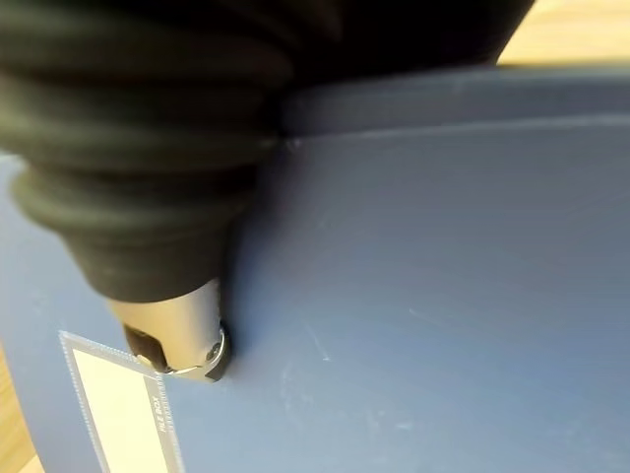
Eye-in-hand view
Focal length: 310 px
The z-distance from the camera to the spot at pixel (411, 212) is 75 mm.
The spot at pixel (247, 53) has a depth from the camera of 63 mm.
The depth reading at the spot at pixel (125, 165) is 67 mm.
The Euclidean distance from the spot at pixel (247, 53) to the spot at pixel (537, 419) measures 109 mm.
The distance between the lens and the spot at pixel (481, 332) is 78 mm.
